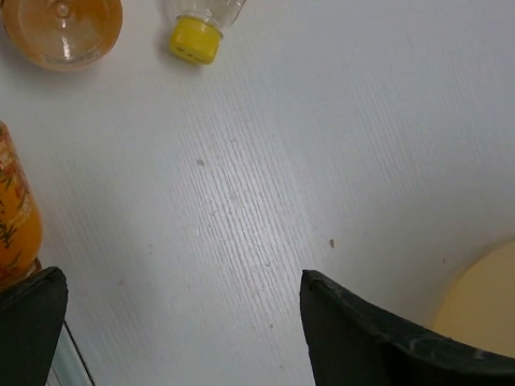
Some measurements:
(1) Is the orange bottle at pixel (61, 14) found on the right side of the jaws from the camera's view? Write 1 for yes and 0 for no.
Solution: 0
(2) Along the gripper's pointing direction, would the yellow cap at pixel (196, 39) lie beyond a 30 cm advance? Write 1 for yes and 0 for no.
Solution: 0
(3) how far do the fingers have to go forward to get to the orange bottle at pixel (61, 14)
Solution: 15.0 cm
